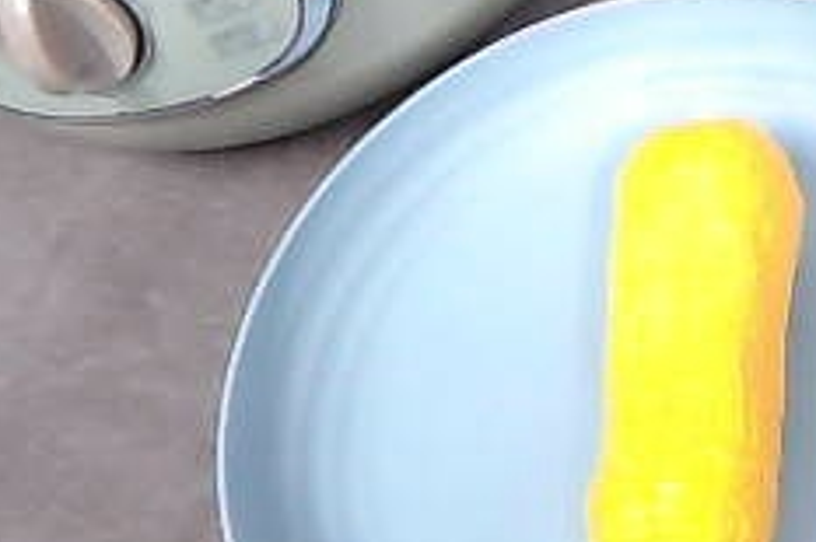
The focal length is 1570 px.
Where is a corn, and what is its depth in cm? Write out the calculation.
Location: (681, 498)
Edges: (609, 420), (780, 435)
Apparent size = √((780 - 609)² + (435 - 420)²) = 172 px
Real size ≈ 3.5 cm
Distance = focal length · real size / apparent size = 1570 · 3.5 / 172 = 31.9 cm
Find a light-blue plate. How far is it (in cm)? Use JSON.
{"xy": [411, 417], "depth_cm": 37.3}
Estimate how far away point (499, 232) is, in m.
0.394
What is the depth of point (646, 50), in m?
0.397
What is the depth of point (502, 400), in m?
0.368
